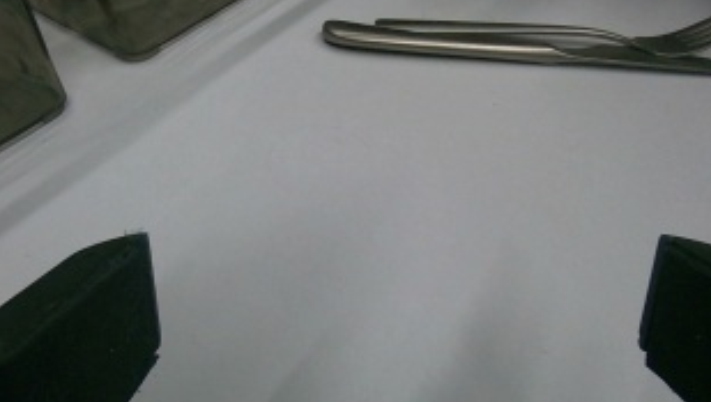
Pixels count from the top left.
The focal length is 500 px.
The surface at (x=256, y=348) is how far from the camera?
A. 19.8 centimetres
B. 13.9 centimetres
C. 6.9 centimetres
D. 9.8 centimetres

B. 13.9 centimetres

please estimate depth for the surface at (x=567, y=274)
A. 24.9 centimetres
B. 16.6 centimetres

B. 16.6 centimetres

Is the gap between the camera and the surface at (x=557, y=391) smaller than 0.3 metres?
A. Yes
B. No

A. Yes

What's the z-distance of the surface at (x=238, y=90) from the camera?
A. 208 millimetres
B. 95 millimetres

A. 208 millimetres

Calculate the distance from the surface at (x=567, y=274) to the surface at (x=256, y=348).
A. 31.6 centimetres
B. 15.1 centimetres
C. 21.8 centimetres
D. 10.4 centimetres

D. 10.4 centimetres

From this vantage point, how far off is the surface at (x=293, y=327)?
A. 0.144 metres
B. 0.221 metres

A. 0.144 metres

